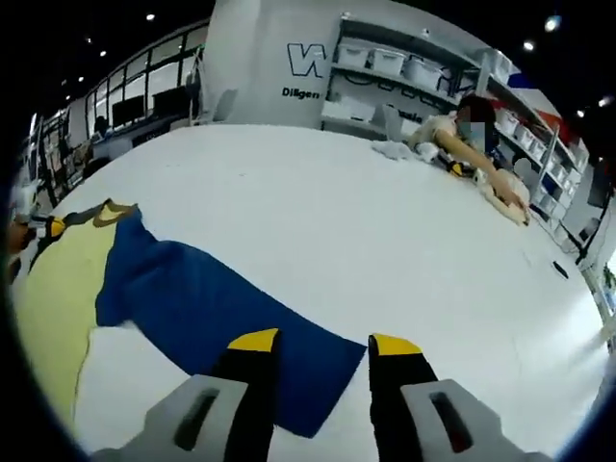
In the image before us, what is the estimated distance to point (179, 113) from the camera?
1702mm

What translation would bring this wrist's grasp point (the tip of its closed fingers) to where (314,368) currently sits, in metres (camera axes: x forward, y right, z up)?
(0.004, -0.015, -0.041)

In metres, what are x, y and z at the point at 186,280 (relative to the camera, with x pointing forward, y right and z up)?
(0.166, -0.129, -0.039)

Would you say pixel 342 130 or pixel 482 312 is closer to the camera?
pixel 482 312

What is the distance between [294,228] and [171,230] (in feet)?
0.56

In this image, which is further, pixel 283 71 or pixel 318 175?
pixel 283 71

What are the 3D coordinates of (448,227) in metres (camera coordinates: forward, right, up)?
(0.322, 0.240, 0.024)

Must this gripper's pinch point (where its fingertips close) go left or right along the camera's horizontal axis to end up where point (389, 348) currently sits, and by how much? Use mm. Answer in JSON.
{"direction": "right", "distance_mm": 24}

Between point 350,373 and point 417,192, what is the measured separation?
41.4 centimetres

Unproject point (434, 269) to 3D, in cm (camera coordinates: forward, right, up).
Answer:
(23.2, 15.1, -3.8)

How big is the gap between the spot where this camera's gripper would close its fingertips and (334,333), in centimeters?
3.8

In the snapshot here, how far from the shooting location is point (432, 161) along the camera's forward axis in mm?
679

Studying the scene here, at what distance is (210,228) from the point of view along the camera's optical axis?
235 mm

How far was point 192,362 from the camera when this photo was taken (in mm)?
115

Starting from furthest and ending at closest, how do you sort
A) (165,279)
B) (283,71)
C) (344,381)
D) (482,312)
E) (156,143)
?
(283,71)
(156,143)
(482,312)
(165,279)
(344,381)

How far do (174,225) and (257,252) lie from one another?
136mm

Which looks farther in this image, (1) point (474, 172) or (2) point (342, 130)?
(2) point (342, 130)

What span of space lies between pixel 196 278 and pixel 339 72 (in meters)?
2.56

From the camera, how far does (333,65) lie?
1.28 m

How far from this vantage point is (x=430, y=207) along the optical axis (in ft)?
1.22

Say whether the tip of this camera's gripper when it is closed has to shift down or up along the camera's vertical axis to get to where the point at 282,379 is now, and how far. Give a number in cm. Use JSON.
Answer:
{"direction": "down", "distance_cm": 4.6}

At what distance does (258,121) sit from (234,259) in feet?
8.65

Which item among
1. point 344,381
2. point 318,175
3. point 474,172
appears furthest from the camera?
point 474,172

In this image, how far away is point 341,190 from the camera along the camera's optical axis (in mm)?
359

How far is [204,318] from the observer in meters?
0.15

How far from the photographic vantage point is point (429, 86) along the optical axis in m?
1.26

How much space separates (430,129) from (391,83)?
1.65 meters
